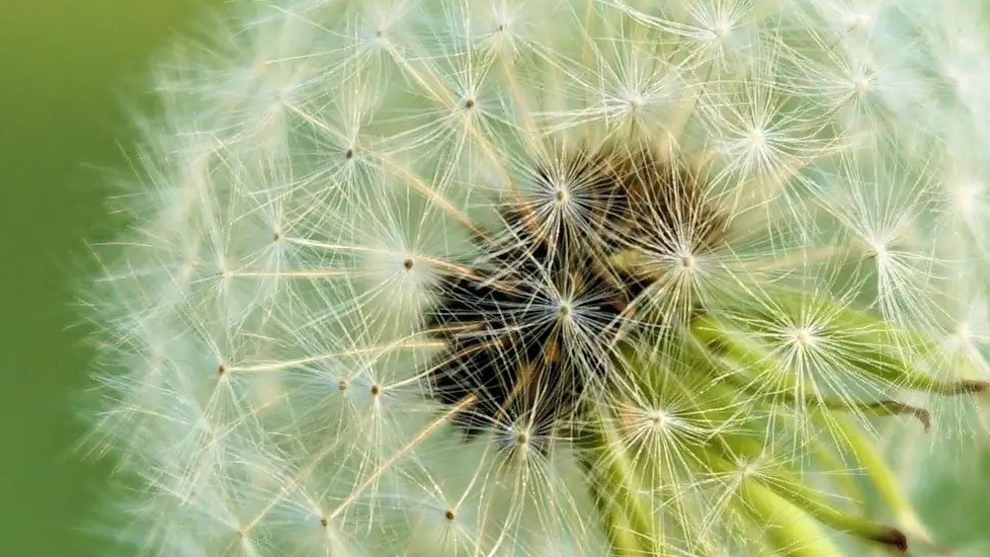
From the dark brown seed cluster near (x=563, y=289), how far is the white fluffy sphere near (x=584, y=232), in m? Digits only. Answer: 0.003
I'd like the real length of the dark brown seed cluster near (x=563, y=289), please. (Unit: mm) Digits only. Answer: 15
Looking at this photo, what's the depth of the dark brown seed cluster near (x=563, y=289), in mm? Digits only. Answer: 77
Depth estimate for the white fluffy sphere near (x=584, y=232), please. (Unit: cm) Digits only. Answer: 7.7
